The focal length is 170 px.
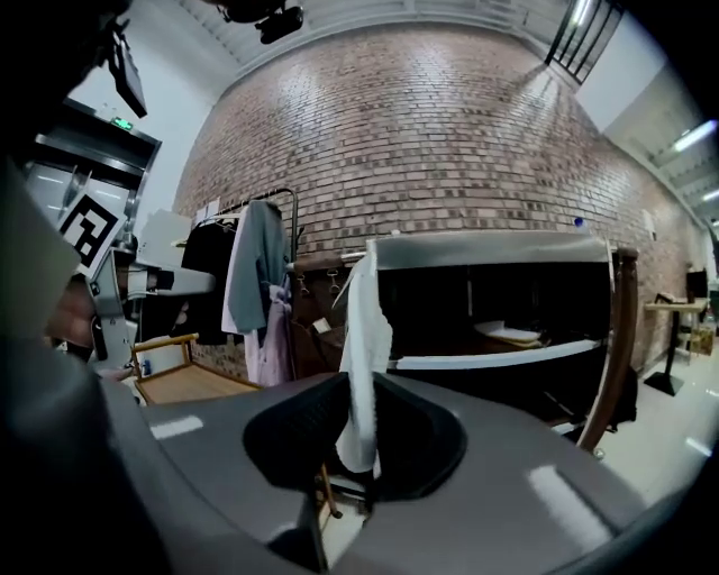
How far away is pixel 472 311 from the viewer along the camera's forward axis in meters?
0.700

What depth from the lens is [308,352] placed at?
461 millimetres

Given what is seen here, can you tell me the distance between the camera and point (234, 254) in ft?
1.761

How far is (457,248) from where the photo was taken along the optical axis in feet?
1.131

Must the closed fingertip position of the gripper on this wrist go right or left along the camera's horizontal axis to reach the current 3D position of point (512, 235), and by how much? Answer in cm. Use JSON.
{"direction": "right", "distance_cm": 35.8}

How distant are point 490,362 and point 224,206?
1.998 m

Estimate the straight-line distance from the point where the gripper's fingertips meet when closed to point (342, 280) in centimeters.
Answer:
35.7

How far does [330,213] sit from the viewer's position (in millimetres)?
947

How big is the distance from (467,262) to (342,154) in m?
1.082

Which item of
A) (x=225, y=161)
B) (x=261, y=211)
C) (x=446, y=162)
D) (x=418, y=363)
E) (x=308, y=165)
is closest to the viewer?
(x=418, y=363)

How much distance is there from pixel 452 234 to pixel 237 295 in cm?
66.3

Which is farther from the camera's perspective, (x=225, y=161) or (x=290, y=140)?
(x=225, y=161)

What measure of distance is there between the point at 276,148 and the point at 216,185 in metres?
0.801

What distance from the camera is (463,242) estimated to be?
34.1 cm

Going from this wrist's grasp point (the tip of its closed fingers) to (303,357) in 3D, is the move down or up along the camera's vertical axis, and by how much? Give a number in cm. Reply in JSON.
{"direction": "down", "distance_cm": 16.2}

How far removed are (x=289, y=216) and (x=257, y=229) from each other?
0.490m

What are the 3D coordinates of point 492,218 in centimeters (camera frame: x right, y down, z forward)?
(70.5, -37.1, 74.0)

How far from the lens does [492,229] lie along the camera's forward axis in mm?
739

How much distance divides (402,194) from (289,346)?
0.938 metres

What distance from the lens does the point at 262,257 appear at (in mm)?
637

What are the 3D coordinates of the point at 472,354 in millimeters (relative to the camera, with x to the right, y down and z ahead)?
(297, 178, 388)

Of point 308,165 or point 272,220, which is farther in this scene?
point 308,165

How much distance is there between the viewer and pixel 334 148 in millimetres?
961

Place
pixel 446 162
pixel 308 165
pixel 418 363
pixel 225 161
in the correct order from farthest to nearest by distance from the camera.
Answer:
pixel 225 161 > pixel 308 165 > pixel 446 162 > pixel 418 363

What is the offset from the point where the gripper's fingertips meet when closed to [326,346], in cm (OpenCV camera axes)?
(-8.2, 9.9, 31.2)

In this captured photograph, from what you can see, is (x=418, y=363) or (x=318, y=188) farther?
(x=318, y=188)

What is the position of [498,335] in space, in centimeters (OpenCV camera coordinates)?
(43.9, 15.3, 44.7)
